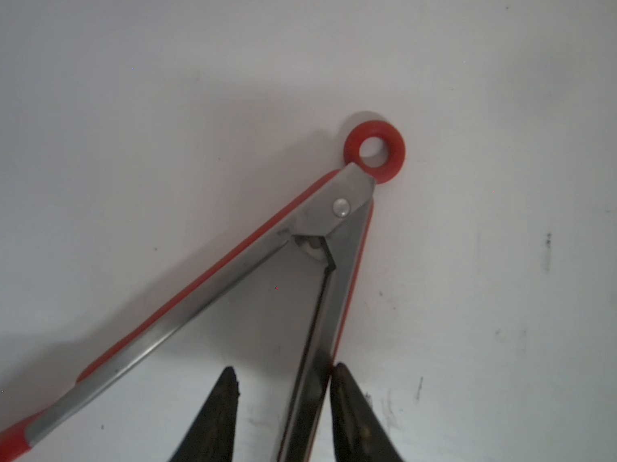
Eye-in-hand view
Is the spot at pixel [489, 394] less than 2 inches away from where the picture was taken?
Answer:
no
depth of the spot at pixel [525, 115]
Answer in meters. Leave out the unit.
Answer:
0.113
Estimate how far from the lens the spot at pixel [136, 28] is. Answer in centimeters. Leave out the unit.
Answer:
10.8
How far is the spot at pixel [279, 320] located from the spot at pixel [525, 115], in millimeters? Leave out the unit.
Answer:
120
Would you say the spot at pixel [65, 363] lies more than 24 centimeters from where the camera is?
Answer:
no
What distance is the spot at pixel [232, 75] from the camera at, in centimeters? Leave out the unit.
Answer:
10.9
